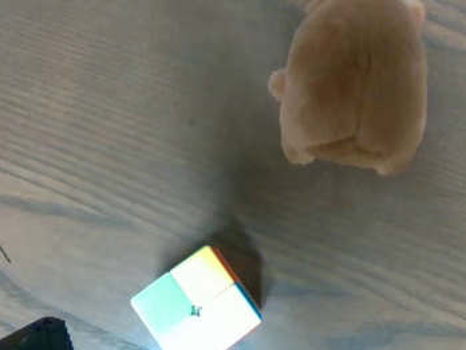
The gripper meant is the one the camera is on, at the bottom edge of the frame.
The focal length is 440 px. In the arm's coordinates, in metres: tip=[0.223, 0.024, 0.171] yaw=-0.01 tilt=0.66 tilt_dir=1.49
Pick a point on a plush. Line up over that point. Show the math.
Plush: at (356, 75)
Where the gripper would land: (255, 304)
Offset right in the picture ≈ 0.050 m
Offset up in the picture ≈ 0.115 m
Picture right, in the arm's axes = (cos(yaw), sin(yaw)) = (cos(-0.01), sin(-0.01)) = (1.000, -0.010)
Picture up, in the arm's axes = (-sin(yaw), cos(yaw)) = (0.010, 1.000)
Move = offset right · picture right + offset up · picture up = 0.050 · (1.000, -0.010) + 0.115 · (0.010, 1.000) = (0.051, 0.115) m
Goal = tip + move = (0.223, 0.024) + (0.051, 0.115) = (0.274, 0.139) m
Distance to move = √(0.051² + 0.115²) = 0.126 m
Lined up before the move (within 0.02 m)? 0.126 ≥ 0.02, so no
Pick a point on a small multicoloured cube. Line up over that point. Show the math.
Small multicoloured cube: at (197, 309)
Where the gripper would land: (255, 304)
Offset right in the picture ≈ -0.029 m
Offset up in the picture ≈ -0.002 m
Picture right, in the arm's axes = (cos(yaw), sin(yaw)) = (cos(-0.01), sin(-0.01)) = (1.000, -0.010)
Picture up, in the arm's axes = (-sin(yaw), cos(yaw)) = (0.010, 1.000)
Move = offset right · picture right + offset up · picture up = -0.029 · (1.000, -0.010) + (-0.002) · (0.010, 1.000) = (-0.029, -0.002) m
Goal = tip + move = (0.223, 0.024) + (-0.029, -0.002) = (0.194, 0.022) m
Distance to move = √((-0.029)² + (-0.002)²) = 0.029 m
Lined up before the move (within 0.02 m)? 0.029 ≥ 0.02, so no
